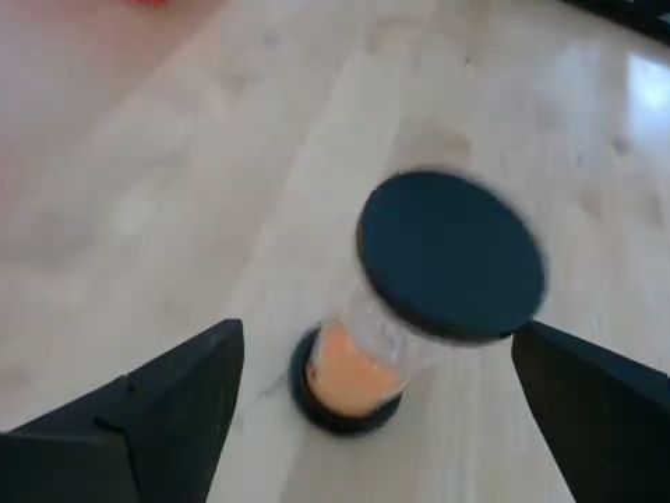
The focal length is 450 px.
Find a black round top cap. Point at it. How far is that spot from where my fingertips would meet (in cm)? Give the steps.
Where the fingertips would meet: pixel (377, 335), depth ≈ 11.0 cm
Black round top cap: pixel (448, 252), depth ≈ 10.0 cm
Forward = object depth − fingertip depth = 10.0 − 11.0 = -1.0 cm
Right of the fingertips ≈ 1.5 cm
Down from the fingertips ≈ -2.0 cm
Straight-line distance = √(forward² + right² + down²) = √((-1.0)² + 1.5² + (-2.0)²) = 2.7 cm
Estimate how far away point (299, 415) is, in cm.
17.1
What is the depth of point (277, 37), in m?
0.298
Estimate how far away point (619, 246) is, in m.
0.273
